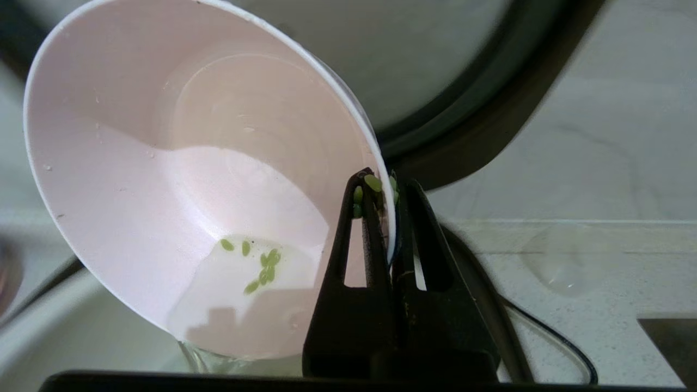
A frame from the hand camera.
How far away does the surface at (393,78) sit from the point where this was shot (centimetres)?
18.5 centimetres.

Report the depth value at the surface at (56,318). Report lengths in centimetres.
18.8 centimetres.

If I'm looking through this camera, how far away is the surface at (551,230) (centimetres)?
45.8 centimetres.

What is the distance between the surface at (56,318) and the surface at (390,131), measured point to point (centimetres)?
21.2 centimetres.

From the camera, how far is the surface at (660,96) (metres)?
0.358 metres.

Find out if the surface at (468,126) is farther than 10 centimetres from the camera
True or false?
True.

